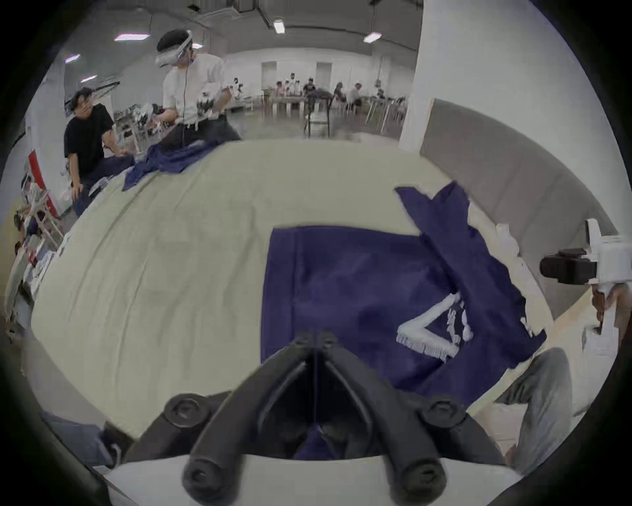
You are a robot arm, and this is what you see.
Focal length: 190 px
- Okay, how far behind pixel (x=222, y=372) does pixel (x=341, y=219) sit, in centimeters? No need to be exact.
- 23 cm.
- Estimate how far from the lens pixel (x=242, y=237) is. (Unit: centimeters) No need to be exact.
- 37 cm.
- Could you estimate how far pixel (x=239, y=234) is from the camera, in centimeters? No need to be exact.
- 37 cm.
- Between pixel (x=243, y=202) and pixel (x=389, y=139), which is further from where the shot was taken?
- Pixel (x=389, y=139).
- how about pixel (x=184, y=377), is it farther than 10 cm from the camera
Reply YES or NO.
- YES.
